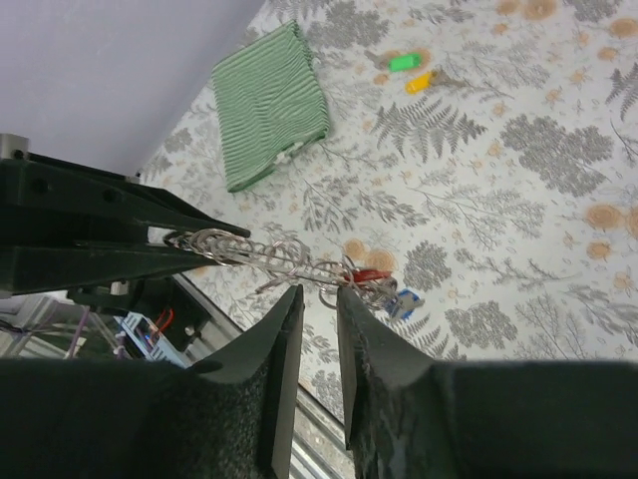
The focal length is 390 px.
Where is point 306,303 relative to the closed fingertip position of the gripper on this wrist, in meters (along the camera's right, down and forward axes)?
(-0.021, 0.061, 0.372)

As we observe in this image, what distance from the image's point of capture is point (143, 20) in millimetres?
679

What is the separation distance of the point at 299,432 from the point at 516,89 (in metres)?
0.512

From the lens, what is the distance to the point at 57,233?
0.201 m

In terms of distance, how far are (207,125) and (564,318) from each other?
62.9cm

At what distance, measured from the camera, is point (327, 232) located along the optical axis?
543 mm

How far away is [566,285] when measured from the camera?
40.9 centimetres

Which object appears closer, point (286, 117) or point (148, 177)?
point (286, 117)

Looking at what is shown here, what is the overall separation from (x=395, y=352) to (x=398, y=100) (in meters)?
0.543

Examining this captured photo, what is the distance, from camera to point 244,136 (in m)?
0.646

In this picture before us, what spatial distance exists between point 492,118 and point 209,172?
44.9 centimetres

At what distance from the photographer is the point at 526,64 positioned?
0.504 m

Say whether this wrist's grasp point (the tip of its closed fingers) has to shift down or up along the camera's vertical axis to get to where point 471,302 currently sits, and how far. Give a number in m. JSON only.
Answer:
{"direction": "down", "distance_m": 0.048}

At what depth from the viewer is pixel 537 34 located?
512 millimetres

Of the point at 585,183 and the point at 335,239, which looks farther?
the point at 335,239

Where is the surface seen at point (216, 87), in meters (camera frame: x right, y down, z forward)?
(-0.196, -0.291, 0.721)

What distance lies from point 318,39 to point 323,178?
0.273 meters

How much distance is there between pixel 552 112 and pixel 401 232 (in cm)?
23.4

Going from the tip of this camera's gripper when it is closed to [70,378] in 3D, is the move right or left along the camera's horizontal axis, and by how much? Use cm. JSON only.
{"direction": "left", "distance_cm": 2.1}

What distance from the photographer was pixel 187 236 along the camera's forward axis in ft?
0.751

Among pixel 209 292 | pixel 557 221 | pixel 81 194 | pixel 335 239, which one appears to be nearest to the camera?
pixel 81 194

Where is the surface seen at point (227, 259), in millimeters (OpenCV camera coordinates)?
(-56, 9, 232)

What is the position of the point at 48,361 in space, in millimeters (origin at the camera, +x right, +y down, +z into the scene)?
(-25, 11, 35)

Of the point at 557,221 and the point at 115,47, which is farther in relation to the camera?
the point at 115,47

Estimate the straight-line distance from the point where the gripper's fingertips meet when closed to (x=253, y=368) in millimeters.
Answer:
79

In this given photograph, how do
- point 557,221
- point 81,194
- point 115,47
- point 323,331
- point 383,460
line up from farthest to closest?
point 115,47
point 323,331
point 557,221
point 81,194
point 383,460

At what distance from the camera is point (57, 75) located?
0.629 meters
